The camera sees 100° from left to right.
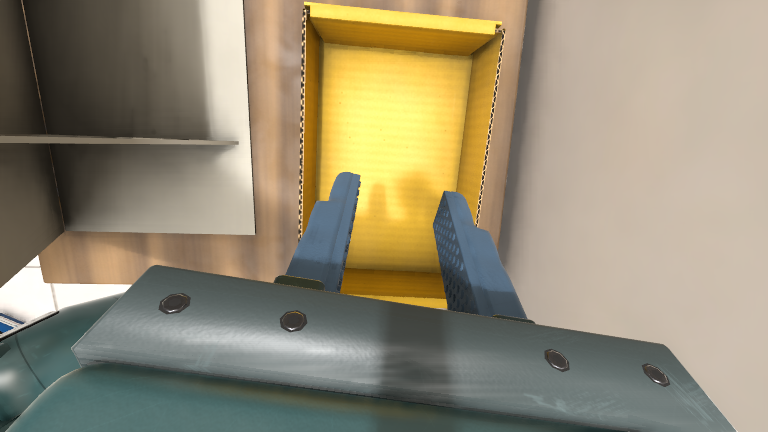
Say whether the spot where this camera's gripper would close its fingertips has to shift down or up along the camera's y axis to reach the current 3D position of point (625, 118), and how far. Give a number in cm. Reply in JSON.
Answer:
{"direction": "up", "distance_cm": 4.7}

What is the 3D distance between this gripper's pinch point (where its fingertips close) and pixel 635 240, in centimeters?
12.9

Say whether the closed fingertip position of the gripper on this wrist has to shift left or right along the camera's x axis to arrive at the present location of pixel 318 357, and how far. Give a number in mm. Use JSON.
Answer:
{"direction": "left", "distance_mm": 18}

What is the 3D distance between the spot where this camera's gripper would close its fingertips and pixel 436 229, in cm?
2.2

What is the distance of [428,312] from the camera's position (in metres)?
0.07

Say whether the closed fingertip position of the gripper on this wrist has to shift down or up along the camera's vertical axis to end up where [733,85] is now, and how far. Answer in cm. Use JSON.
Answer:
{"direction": "up", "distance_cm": 4.4}

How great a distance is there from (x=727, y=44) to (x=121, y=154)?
0.40 metres

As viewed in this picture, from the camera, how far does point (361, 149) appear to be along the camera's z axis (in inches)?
11.42

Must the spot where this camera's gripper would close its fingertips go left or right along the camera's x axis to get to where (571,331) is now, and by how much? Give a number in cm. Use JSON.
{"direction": "right", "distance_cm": 3.4}

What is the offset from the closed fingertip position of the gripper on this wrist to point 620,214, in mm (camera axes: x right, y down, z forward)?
(126, 6, 29)

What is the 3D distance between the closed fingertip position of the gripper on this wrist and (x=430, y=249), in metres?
0.17

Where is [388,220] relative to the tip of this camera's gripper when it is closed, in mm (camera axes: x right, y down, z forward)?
(-2, 12, 153)

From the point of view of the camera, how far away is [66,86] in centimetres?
26.8

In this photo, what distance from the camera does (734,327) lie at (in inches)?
4.87

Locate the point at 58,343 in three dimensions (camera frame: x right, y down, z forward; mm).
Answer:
(-427, 167, 423)

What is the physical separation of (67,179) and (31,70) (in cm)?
8.8

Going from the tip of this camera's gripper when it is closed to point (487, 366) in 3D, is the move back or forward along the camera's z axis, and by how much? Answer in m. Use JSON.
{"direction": "back", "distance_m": 0.095}

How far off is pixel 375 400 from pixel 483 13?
31.1 cm

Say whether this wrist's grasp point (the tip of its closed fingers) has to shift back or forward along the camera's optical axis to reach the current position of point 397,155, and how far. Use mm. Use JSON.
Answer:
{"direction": "forward", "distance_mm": 140}

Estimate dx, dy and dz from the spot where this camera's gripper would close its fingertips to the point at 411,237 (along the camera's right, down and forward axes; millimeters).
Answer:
(20, 28, 158)
